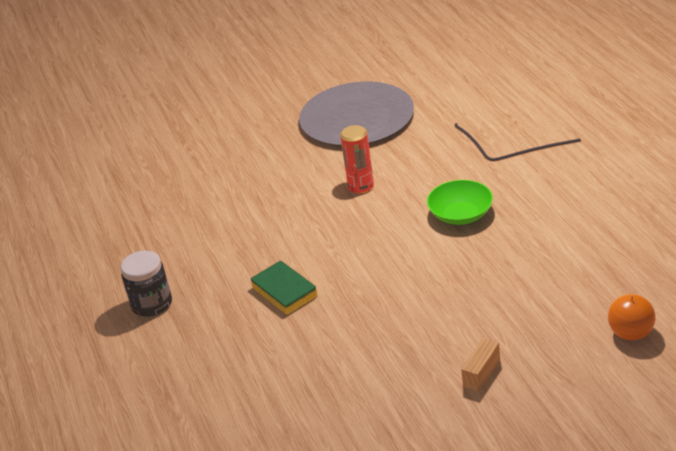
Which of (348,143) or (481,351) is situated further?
(348,143)

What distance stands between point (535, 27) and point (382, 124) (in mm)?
513

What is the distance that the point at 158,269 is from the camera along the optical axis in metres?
2.181

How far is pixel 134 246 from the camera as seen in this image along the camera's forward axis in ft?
7.859

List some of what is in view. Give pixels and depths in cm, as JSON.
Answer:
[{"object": "sponge", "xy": [284, 287], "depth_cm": 220.2}]

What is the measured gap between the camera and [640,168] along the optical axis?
93.94 inches

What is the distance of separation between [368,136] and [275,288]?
0.514 meters

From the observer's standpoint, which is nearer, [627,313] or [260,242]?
[627,313]

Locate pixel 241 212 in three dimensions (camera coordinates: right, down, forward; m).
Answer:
(-0.192, -0.026, 2.439)

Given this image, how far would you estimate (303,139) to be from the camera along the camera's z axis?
2.618 m

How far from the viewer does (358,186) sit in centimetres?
242.2

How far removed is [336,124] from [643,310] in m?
0.903

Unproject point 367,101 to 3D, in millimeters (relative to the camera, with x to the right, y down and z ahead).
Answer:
(65, -273, 2698)

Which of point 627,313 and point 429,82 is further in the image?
point 429,82

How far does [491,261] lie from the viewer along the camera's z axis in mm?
2222

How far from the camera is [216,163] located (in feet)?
8.490

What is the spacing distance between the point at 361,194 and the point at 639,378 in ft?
2.361

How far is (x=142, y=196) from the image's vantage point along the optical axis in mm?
2526
